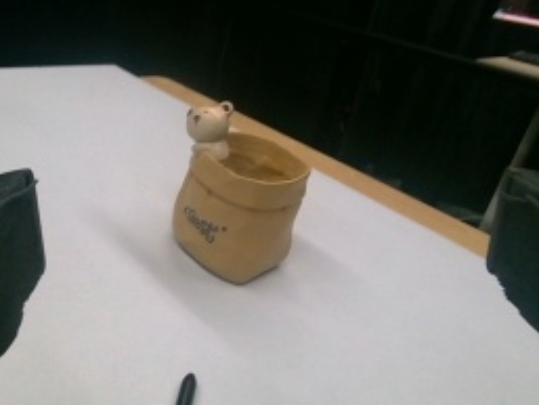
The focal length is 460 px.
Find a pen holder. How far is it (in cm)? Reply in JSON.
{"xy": [242, 210], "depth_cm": 27.6}
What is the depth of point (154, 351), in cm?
23.7
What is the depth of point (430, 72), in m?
1.935
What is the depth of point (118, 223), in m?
0.338
